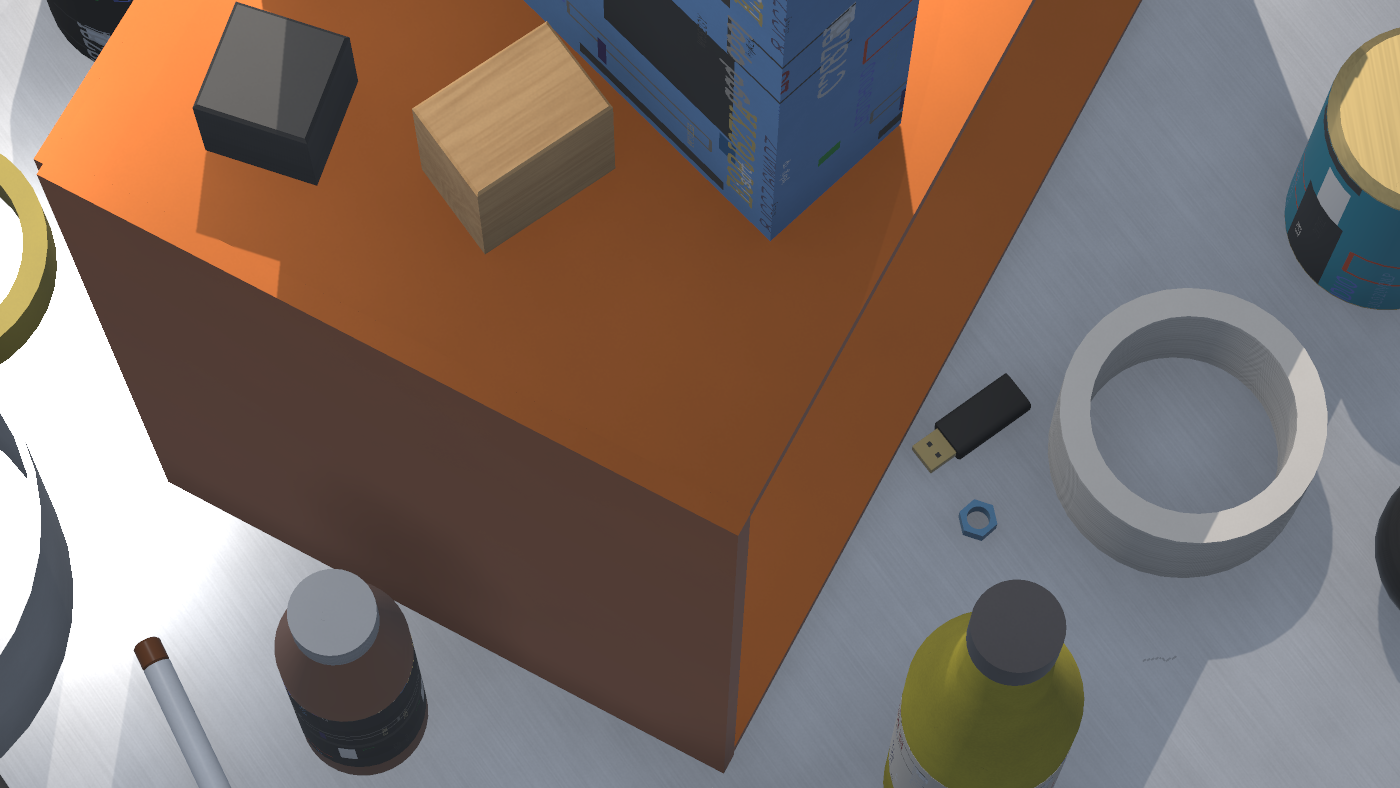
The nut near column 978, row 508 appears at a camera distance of 1.5 m.
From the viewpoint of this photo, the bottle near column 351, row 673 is 1.3 m away.
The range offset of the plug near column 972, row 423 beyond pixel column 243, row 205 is 0.3 m.
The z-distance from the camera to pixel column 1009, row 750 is 1.3 m.
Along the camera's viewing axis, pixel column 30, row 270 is 1.5 m out.
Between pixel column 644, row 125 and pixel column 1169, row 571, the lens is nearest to pixel column 644, row 125.
